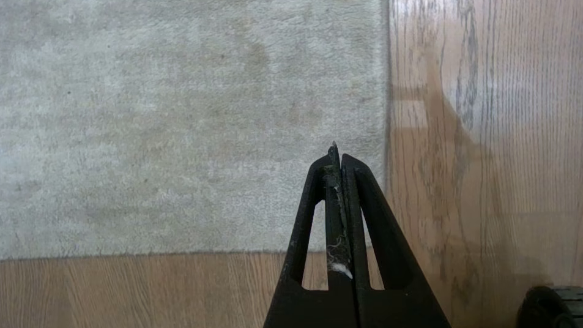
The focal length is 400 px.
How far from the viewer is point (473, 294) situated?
571mm

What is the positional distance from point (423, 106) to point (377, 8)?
0.14 m

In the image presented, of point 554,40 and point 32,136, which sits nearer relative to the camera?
point 554,40

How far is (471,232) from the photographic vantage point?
1.834 feet

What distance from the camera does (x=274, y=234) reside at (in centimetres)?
56.0

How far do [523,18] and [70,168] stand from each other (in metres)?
0.66

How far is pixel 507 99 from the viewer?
53.1 cm

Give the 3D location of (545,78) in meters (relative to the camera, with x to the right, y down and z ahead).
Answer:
(0.342, -0.116, 0.524)

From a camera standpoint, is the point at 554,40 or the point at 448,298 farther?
the point at 448,298

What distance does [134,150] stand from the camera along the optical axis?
1.855 ft

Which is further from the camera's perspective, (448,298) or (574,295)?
(448,298)

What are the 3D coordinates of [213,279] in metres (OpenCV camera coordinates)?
(-0.120, 0.177, 0.592)

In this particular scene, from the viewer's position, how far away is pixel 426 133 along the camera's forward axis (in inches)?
21.47

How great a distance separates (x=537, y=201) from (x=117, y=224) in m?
0.61

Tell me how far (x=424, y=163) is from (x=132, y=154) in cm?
41.3

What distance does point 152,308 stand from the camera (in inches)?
23.91

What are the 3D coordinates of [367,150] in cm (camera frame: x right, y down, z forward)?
(10.3, -1.7, 53.7)

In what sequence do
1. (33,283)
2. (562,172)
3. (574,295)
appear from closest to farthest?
(574,295)
(562,172)
(33,283)

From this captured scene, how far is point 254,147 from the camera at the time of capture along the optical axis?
21.73 inches

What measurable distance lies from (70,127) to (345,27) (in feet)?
1.33

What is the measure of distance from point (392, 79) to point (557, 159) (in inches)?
10.15

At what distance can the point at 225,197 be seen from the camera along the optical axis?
0.56 metres

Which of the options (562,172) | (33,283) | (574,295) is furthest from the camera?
(33,283)
